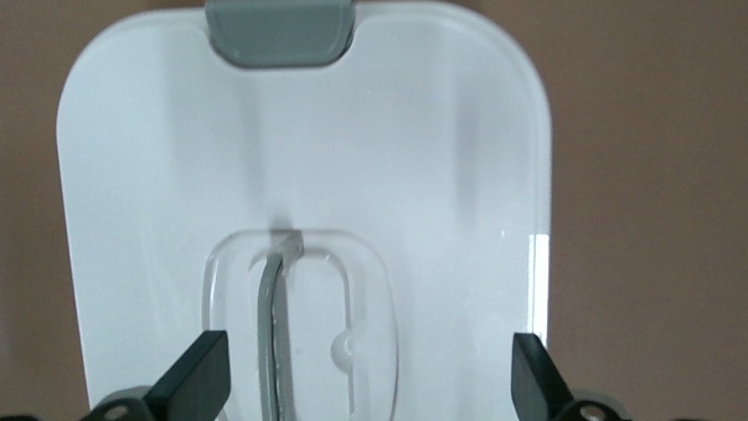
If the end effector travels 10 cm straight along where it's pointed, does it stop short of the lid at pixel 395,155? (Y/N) N
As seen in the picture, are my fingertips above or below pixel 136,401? above
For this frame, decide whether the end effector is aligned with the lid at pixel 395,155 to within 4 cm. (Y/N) N
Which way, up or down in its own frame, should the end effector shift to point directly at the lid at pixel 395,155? up
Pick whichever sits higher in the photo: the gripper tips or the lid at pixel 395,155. the lid at pixel 395,155
